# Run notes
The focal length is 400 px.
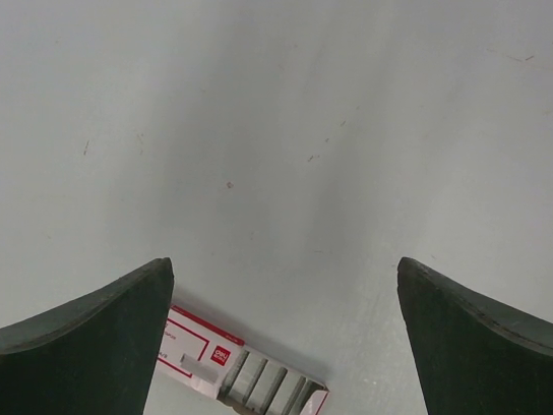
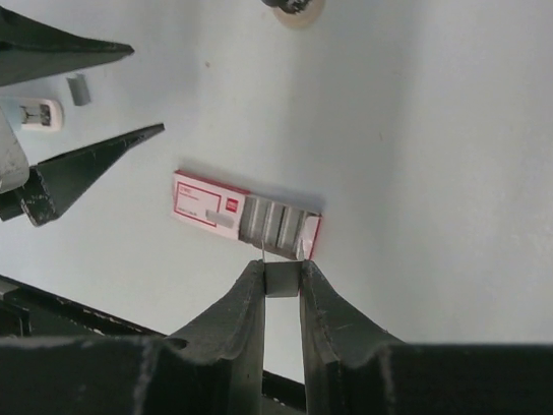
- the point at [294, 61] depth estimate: 11.0 inches
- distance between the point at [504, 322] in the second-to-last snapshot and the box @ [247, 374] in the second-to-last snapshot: 7.7 inches
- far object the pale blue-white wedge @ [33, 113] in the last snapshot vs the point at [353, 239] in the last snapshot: The pale blue-white wedge @ [33, 113] in the last snapshot
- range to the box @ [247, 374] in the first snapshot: 9.8 inches
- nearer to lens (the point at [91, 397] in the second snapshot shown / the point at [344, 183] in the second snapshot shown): The point at [91, 397] in the second snapshot shown
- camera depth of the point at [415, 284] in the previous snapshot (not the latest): 5.0 inches
